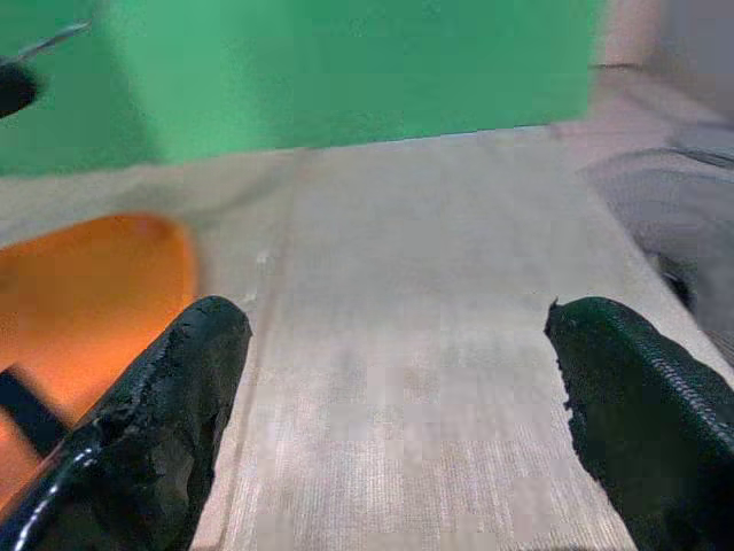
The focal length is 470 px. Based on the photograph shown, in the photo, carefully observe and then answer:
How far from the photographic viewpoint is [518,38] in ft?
1.13

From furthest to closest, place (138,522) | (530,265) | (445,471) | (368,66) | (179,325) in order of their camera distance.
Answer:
(368,66), (530,265), (445,471), (179,325), (138,522)

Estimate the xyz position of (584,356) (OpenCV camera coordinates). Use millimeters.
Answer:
(40, 16, 86)

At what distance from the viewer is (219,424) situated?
82mm

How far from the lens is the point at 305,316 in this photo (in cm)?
24.8

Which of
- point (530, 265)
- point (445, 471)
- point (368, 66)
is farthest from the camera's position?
point (368, 66)

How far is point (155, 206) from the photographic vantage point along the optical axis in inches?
14.50

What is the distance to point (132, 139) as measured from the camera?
41.9cm

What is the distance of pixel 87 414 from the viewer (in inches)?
2.43

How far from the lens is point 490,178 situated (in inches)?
13.26

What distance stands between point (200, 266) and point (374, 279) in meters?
0.11

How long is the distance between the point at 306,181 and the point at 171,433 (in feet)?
1.04

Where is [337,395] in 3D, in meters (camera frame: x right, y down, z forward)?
(-0.013, 0.054, 0.205)

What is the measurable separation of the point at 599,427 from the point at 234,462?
148 mm

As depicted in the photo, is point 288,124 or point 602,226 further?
point 288,124

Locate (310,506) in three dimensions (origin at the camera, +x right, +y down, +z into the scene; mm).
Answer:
(-21, 85, 168)

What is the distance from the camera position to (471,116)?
0.39 m

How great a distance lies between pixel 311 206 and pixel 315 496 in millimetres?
213

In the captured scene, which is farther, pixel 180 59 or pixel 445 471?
pixel 180 59

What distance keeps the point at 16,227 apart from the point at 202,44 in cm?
21.0

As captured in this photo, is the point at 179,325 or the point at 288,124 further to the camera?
the point at 288,124

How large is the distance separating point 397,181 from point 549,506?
244 millimetres

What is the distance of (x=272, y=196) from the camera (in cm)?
35.5
